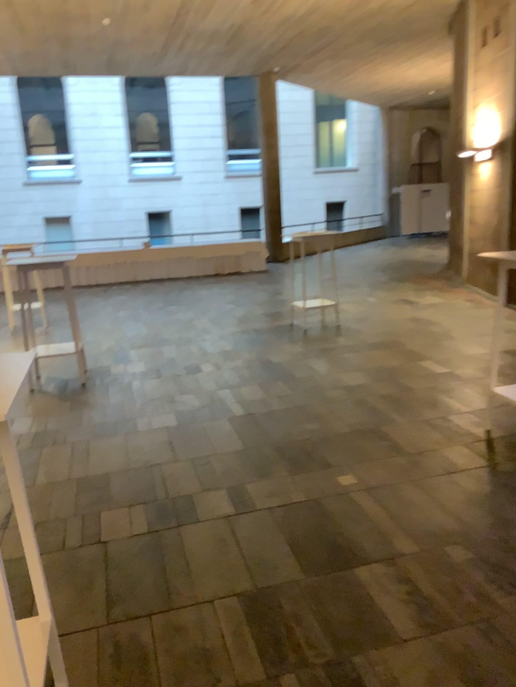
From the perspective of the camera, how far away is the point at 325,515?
2875mm

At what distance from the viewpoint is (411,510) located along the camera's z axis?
2877 mm

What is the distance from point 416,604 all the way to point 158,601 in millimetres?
1026

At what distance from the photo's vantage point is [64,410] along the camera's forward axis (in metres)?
4.48

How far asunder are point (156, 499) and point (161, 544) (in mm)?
454

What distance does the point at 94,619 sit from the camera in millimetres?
2217

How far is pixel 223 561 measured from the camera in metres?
2.55

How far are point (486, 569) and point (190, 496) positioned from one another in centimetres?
152

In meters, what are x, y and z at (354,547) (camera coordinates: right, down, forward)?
(0.45, 0.97, 2.60)

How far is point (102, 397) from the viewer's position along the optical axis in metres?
4.74

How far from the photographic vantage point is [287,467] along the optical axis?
11.2ft

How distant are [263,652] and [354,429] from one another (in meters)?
2.04

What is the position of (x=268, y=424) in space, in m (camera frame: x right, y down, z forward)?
(0.08, 0.63, 4.06)

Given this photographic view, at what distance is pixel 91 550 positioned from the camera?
265 cm

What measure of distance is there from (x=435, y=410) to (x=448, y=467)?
879mm

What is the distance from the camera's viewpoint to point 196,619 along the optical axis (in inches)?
86.5

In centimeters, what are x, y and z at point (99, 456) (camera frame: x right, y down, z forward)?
(-102, 78, 368)
